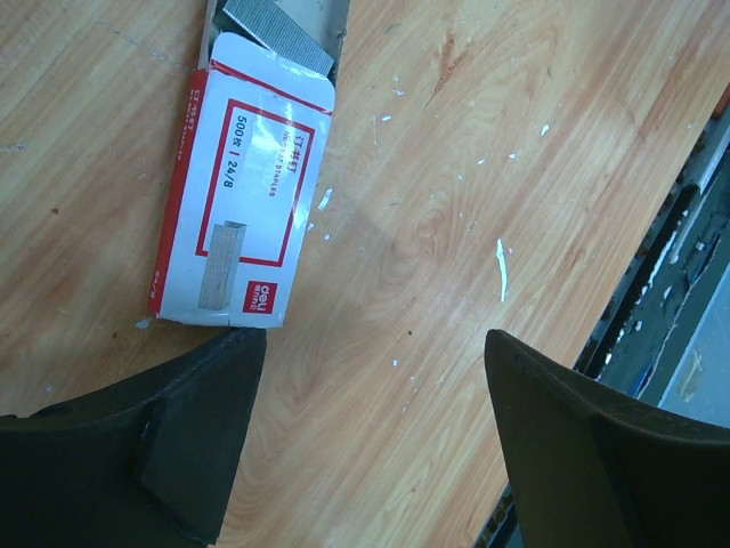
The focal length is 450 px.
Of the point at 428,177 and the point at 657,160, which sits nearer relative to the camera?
the point at 428,177

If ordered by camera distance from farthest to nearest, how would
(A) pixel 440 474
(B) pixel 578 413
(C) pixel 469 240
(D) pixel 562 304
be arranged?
(D) pixel 562 304 > (A) pixel 440 474 > (C) pixel 469 240 > (B) pixel 578 413

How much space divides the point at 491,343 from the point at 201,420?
8.7 centimetres

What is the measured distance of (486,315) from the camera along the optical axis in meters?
0.223

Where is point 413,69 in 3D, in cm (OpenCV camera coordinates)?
(1.5, -7.8, 16.5)

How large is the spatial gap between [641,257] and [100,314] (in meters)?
0.332

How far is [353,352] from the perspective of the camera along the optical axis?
17.9 cm

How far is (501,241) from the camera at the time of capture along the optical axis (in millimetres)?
217

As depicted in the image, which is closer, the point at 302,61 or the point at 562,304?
the point at 302,61

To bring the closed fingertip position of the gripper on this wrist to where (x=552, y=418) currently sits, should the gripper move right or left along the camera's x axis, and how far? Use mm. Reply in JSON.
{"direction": "right", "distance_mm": 37}

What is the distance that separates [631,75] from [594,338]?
16.4cm

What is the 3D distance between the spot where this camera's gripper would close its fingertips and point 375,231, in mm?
43

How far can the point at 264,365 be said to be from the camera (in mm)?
157

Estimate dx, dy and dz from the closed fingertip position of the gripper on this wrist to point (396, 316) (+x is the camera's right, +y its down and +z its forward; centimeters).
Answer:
(1.1, -0.2, 3.9)

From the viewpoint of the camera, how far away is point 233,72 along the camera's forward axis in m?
0.116

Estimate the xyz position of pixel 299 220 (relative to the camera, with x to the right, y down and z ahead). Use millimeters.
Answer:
(-22, -18, 138)

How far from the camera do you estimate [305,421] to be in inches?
6.83

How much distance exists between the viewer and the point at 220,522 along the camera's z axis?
0.116 metres

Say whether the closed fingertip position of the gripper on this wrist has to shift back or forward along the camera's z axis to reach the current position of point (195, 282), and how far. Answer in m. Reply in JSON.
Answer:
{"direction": "back", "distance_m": 0.024}

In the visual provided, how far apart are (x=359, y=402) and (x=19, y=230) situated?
5.13 inches

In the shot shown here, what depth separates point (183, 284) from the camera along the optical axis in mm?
123

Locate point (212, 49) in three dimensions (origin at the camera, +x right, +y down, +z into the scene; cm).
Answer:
(-4.1, -5.8, 11.3)

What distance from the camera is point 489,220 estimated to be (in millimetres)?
208

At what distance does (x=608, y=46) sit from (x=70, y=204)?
0.256 metres

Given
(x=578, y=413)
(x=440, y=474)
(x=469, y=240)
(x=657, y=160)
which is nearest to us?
(x=578, y=413)

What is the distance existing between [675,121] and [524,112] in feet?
0.526

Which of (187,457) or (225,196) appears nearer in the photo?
(187,457)
